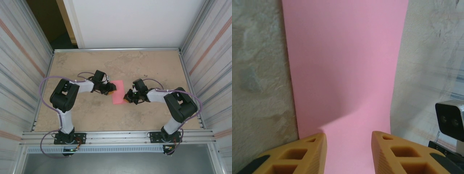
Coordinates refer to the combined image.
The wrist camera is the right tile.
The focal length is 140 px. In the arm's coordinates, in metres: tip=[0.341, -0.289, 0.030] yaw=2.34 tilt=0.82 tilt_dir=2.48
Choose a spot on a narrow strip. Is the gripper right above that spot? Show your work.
Narrow strip: at (344, 65)
Going straight down, the gripper lands at: (335, 129)
Offset right in the image ≈ 0.008 m
Offset up in the image ≈ 0.045 m
Image right, in the arm's axes = (cos(yaw), sin(yaw)) = (cos(2.34), sin(2.34)) = (-0.696, 0.718)
Image up, in the arm's axes = (-sin(yaw), cos(yaw)) = (-0.718, -0.696)
Move = offset right × image right + offset up × image up = 0.008 × (-0.696, 0.718) + 0.045 × (-0.718, -0.696) = (-0.038, -0.026) m
Goal = tip + move = (0.341, -0.289) + (-0.038, -0.026) = (0.303, -0.315) m
Distance to move = √((-0.038)² + (-0.026)²) = 0.046 m
Lined up (within 0.02 m)? 0.046 ≥ 0.02, so no
